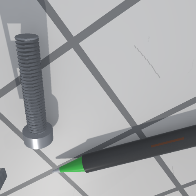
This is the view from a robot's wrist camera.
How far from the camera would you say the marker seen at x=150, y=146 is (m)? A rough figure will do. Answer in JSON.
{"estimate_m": 0.11}
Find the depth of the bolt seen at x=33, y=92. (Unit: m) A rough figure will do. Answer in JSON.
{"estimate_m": 0.10}
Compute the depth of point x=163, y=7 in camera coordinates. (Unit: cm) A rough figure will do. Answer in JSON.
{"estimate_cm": 9}
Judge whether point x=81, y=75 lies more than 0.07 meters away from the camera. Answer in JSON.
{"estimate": true}
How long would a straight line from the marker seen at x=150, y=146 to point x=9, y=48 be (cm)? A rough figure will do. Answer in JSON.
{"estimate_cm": 9}
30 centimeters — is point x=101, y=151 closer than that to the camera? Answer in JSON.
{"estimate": true}
